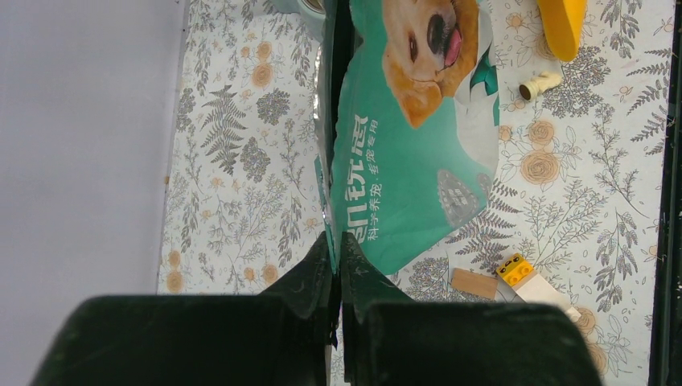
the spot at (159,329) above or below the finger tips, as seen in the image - Below.
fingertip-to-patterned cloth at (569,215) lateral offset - 258 millimeters to the right.
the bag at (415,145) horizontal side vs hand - Right.
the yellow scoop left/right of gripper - Right.
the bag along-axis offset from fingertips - 74 millimeters.
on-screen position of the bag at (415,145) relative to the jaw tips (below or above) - Above.
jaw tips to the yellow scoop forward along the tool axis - 282 millimeters.
